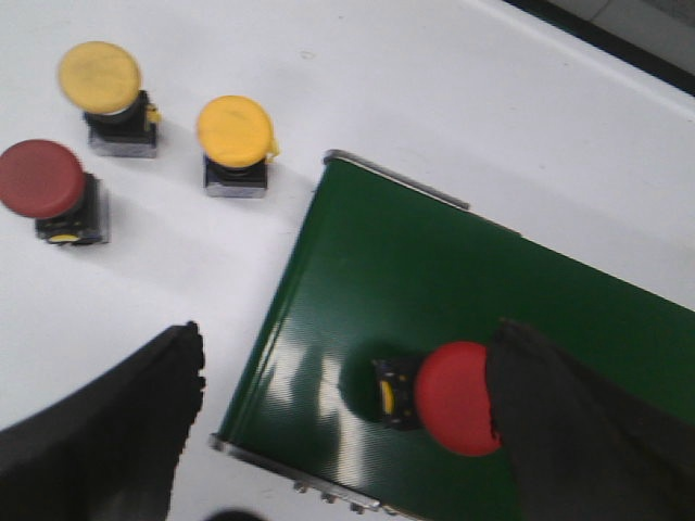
<question>how far the green belt at (433, 271) from the red button at (456, 395)
In cm, please. Don't use digits.</question>
<answer>Eight centimetres.</answer>
<question>Depth estimate for the green belt at (433, 271), please. In cm, please. Don't use digits.</question>
<answer>Twenty-eight centimetres.</answer>
<question>Find out if the red button at (456, 395) is farther than 10 centimetres from the camera
Yes or no?</question>
<answer>Yes.</answer>
<question>The spot at pixel (454, 121) closer than the spot at pixel (319, 251)? Yes or no?</question>
<answer>No.</answer>
<question>How much farther from the camera is the spot at pixel (121, 229) than the spot at pixel (516, 354) (cm)? Don't use digits.</question>
<answer>Twenty-one centimetres.</answer>
<question>If you measured from the camera, would the spot at pixel (523, 182) or the spot at pixel (108, 215) be closer?</question>
<answer>The spot at pixel (108, 215).</answer>
<question>What's the z-distance of the spot at pixel (551, 268) from the camera (cm)? Don't use digits.</question>
<answer>Twenty-nine centimetres.</answer>
